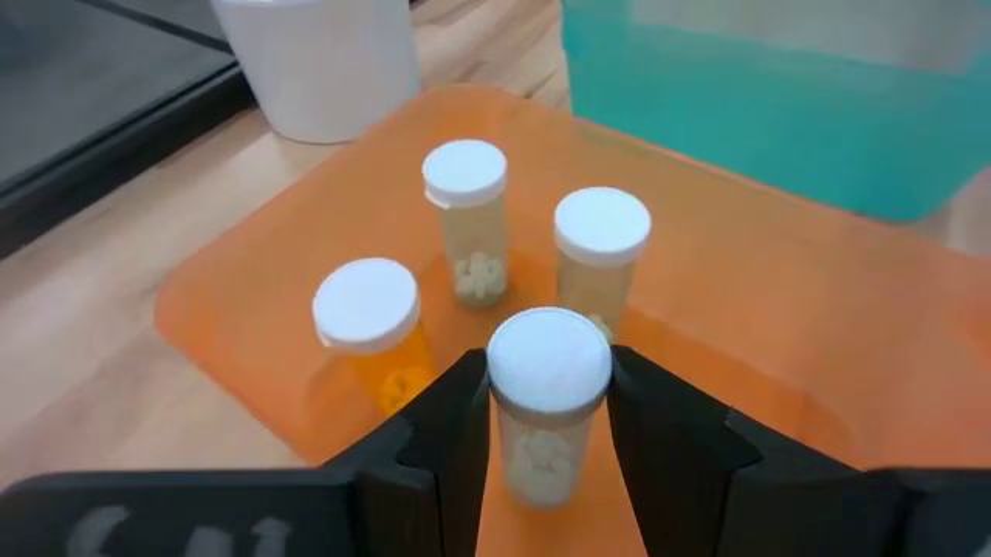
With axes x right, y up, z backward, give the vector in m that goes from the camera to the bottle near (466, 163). (-0.010, 0.038, -0.157)
